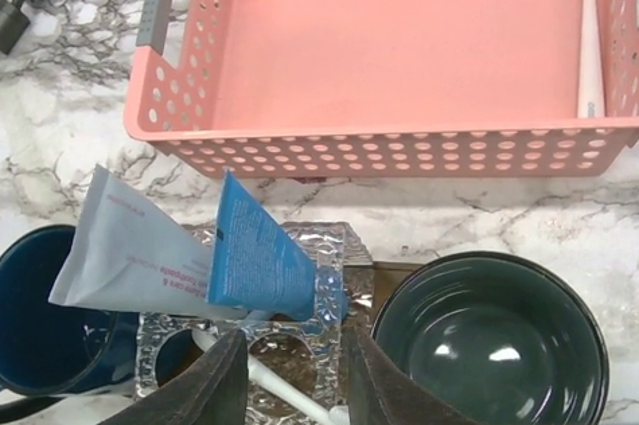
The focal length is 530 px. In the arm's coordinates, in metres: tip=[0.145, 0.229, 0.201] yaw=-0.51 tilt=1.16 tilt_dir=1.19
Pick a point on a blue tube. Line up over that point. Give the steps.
Blue tube: pixel (262, 254)
Going straight down, the gripper lands at: (400, 384)
Offset right in the image ≈ -0.026 m
Offset up in the image ≈ 0.040 m
Image right, in the arm's axes = (cos(yaw), sin(yaw)) = (cos(-0.51), sin(-0.51)) = (0.873, -0.488)
Image up, in the arm's axes = (-sin(yaw), cos(yaw)) = (0.488, 0.873)
Move = offset right × image right + offset up × image up = -0.026 × (0.873, -0.488) + 0.040 × (0.488, 0.873) = (-0.003, 0.048) m
Target = tip + move = (0.145, 0.229) + (-0.003, 0.048) = (0.142, 0.277) m
Distance to move = √((-0.003)² + 0.048²) = 0.048 m
Already lined up (within 0.02 m)? 0.048 ≥ 0.02, so no
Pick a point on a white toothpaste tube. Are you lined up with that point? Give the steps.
White toothpaste tube: pixel (139, 268)
Going straight down, the gripper lands at: (400, 384)
Offset right in the image ≈ -0.073 m
Offset up in the image ≈ 0.037 m
Image right, in the arm's axes = (cos(yaw), sin(yaw)) = (cos(-0.51), sin(-0.51)) = (0.873, -0.488)
Image up, in the arm's axes = (-sin(yaw), cos(yaw)) = (0.488, 0.873)
Move = offset right × image right + offset up × image up = -0.073 × (0.873, -0.488) + 0.037 × (0.488, 0.873) = (-0.046, 0.068) m
Target = tip + move = (0.145, 0.229) + (-0.046, 0.068) = (0.099, 0.297) m
Distance to move = √((-0.046)² + 0.068²) = 0.082 m
Lined up (within 0.02 m)? 0.082 ≥ 0.02, so no
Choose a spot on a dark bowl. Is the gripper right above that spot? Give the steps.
Dark bowl: pixel (489, 344)
Going straight down, the gripper lands at: (400, 384)
Offset right in the image ≈ 0.054 m
Offset up in the image ≈ 0.016 m
Image right, in the arm's axes = (cos(yaw), sin(yaw)) = (cos(-0.51), sin(-0.51)) = (0.873, -0.488)
Image up, in the arm's axes = (-sin(yaw), cos(yaw)) = (0.488, 0.873)
Move = offset right × image right + offset up × image up = 0.054 × (0.873, -0.488) + 0.016 × (0.488, 0.873) = (0.055, -0.012) m
Target = tip + move = (0.145, 0.229) + (0.055, -0.012) = (0.200, 0.217) m
Distance to move = √(0.055² + (-0.012)²) = 0.056 m
Lined up (within 0.02 m)? 0.056 ≥ 0.02, so no
